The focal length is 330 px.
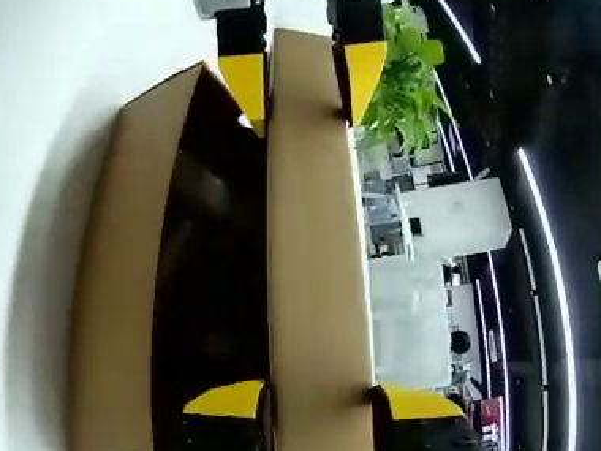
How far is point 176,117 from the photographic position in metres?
0.159

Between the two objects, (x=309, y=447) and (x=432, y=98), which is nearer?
(x=309, y=447)

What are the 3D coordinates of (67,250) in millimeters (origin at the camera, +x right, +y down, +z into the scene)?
(-125, 13, 146)

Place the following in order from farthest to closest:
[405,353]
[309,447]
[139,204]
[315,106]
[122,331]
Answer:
[405,353] > [315,106] > [139,204] > [122,331] > [309,447]

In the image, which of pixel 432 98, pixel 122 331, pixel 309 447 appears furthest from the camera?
pixel 432 98

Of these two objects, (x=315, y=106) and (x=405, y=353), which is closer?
(x=315, y=106)

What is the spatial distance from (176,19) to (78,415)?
1.036 feet

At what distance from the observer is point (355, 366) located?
115 millimetres

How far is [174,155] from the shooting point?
0.148 m

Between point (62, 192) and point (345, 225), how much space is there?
0.495 feet

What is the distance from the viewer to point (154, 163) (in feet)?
0.505

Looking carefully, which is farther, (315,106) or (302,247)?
(315,106)

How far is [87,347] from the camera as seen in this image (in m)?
0.134

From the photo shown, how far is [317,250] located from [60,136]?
0.514ft

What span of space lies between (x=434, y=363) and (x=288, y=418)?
3.509ft

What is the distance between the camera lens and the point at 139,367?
0.116m

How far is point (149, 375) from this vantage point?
11.3 centimetres

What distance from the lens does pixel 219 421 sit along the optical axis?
77 mm

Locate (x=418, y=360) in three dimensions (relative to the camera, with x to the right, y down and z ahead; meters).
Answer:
(0.394, 0.450, 1.001)

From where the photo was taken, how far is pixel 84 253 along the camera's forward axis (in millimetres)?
156

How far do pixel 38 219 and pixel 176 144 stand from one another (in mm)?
84

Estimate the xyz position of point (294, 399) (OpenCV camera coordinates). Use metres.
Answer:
(-0.002, 0.063, 0.108)

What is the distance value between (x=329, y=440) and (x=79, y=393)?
0.415 feet
